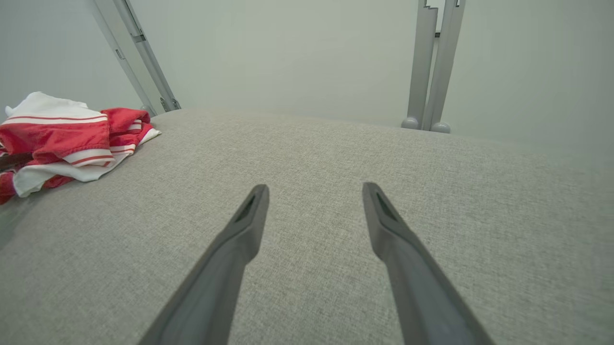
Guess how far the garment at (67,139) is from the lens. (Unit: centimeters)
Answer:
Close to 27.9 centimeters.
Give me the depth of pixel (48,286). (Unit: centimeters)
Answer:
About 18.4 centimeters from the camera.
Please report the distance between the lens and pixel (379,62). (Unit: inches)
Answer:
About 21.1 inches.
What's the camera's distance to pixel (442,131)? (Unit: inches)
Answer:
Looks like 21.2 inches.
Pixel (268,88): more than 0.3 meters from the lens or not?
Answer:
yes
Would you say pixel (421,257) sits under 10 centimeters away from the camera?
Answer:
yes
